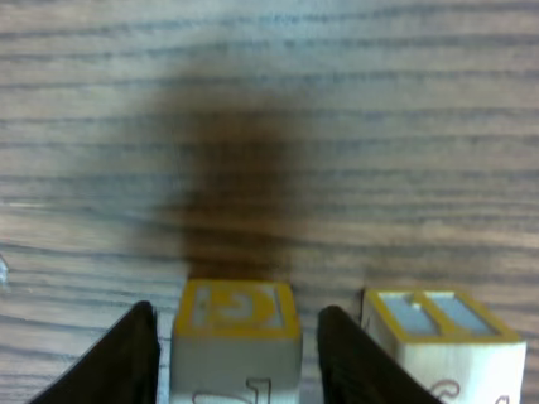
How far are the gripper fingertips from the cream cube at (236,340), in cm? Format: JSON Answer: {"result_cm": 1.3}
